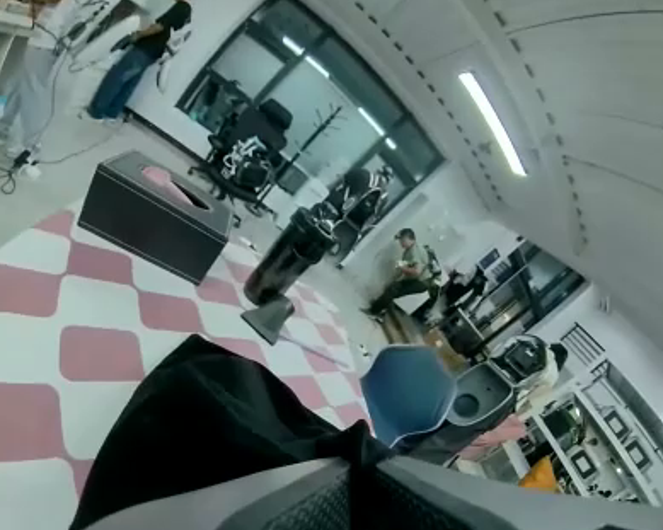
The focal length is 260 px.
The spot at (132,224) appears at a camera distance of 322 mm.
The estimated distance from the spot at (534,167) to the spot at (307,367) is 3267 mm.
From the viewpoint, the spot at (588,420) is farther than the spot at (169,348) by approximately 1030 mm.
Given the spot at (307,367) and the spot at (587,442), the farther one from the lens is the spot at (587,442).
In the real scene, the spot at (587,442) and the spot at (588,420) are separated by 197 mm, point to point.
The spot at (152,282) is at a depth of 330 mm.
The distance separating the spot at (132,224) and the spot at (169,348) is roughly 183 mm.
